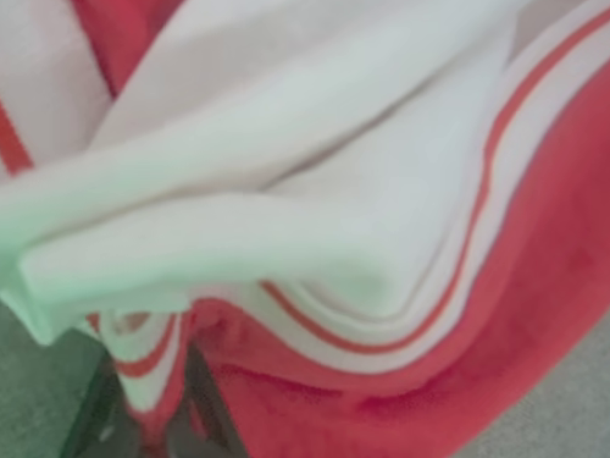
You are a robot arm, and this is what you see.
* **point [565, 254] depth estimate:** 133 millimeters.
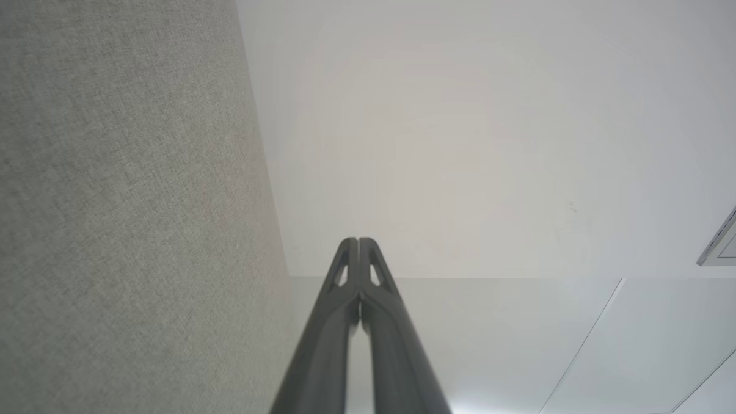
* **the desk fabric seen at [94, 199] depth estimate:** 136 millimeters.
